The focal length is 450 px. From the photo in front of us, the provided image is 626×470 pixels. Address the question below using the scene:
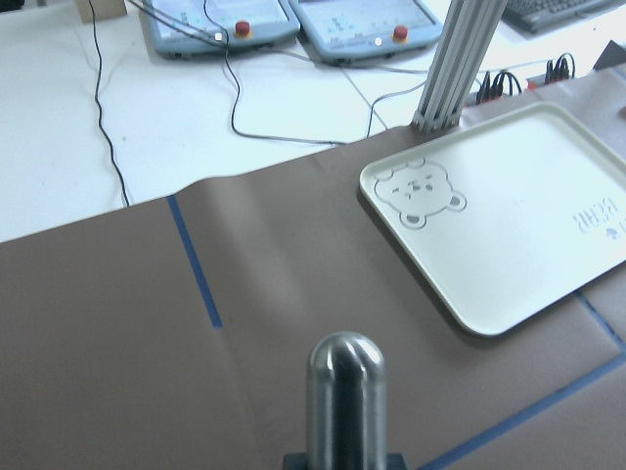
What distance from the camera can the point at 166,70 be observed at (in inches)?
33.41

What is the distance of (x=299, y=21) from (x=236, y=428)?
2.645ft

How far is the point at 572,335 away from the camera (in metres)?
0.496

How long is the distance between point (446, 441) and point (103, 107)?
727 mm

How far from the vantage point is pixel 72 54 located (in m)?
0.861

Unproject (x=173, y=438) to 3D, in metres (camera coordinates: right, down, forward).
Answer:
(-0.124, 0.178, 0.405)

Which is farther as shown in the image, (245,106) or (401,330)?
(245,106)

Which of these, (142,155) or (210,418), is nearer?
(210,418)

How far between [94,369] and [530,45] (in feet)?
3.399

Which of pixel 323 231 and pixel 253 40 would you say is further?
pixel 253 40

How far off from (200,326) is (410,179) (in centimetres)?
33.4

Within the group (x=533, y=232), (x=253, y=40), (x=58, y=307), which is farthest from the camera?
(x=253, y=40)

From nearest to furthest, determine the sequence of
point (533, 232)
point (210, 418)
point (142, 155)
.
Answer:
point (210, 418) < point (533, 232) < point (142, 155)

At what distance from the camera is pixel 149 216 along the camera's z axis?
0.549 m

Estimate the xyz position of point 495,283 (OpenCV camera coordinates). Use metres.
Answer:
(0.211, 0.053, 0.527)

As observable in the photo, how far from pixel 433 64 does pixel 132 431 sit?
21.17 inches

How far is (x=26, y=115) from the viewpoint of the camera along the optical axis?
753 millimetres

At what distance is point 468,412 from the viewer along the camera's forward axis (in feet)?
1.411

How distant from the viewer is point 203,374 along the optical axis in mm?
439

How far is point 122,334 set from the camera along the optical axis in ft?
1.501

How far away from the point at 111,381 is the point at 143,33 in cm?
74.8

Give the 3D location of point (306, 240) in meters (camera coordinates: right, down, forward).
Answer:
(-0.008, 0.003, 0.548)

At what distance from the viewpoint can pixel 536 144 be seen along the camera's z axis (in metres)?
0.680
